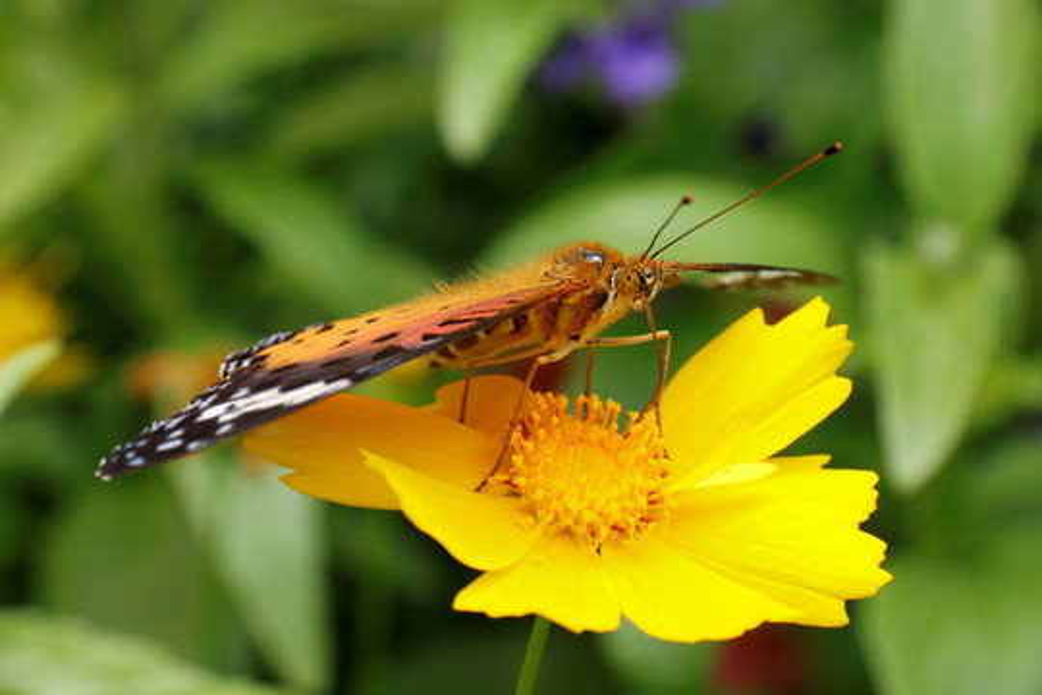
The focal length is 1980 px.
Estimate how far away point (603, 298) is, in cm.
14.2
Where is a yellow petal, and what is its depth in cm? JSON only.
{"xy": [377, 433], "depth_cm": 13.7}
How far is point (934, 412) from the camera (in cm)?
19.7
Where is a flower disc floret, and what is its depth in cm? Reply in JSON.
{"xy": [587, 470], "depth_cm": 14.1}
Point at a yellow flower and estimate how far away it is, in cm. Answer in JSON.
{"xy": [624, 491], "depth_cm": 13.8}
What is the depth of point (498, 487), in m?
0.14
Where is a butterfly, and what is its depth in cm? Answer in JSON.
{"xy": [444, 334], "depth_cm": 12.9}
